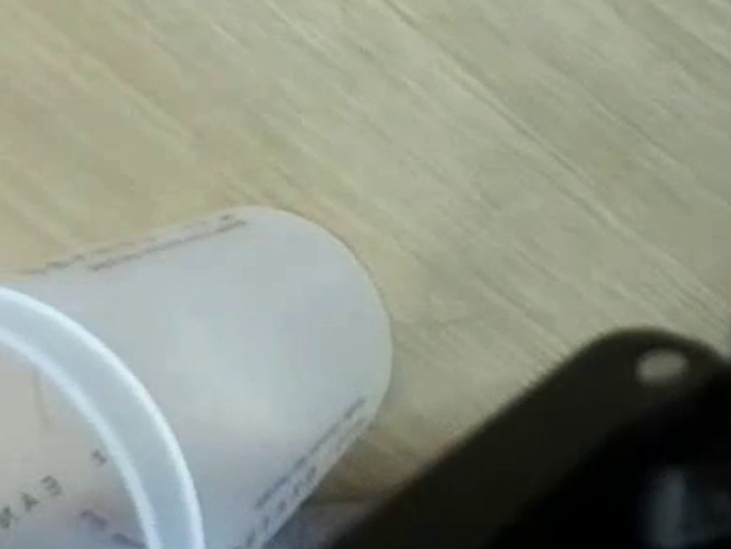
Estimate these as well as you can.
1. What is the direct line distance between the surface at x=240, y=473 and the surface at x=147, y=249? I need it in cm.
roughly 5.7 centimeters
2. farther from camera: the surface at x=25, y=542 than the surface at x=456, y=473? True or false?
true
3. How much distance separates the camera from the surface at x=665, y=415? I need it in cm.
roughly 11.2 centimeters
4. quick check: the surface at x=646, y=405 or the surface at x=240, y=473 closer to cam?
the surface at x=646, y=405
5. Camera distance of the surface at x=616, y=6? I need it in cm.
roughly 30.2 centimeters
